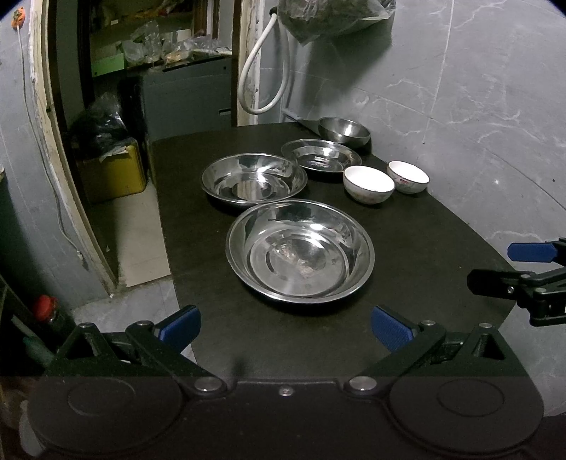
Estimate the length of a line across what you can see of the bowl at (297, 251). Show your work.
True size ~ 16.5 cm
Edges: (226, 246), (374, 257)
Apparent size = sqrt((374 - 226)**2 + (257 - 246)**2) = 148 px
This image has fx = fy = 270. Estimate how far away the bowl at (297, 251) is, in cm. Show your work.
Distance from the camera = focal length * true size / apparent size = 270 * 16.5 / 148 = 30.1 cm
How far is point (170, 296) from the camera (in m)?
1.131
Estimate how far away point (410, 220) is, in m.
0.399
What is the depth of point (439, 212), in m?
0.431
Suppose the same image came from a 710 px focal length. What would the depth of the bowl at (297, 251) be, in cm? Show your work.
Distance from the camera = focal length * true size / apparent size = 710 * 16.5 / 148 = 79.2 cm
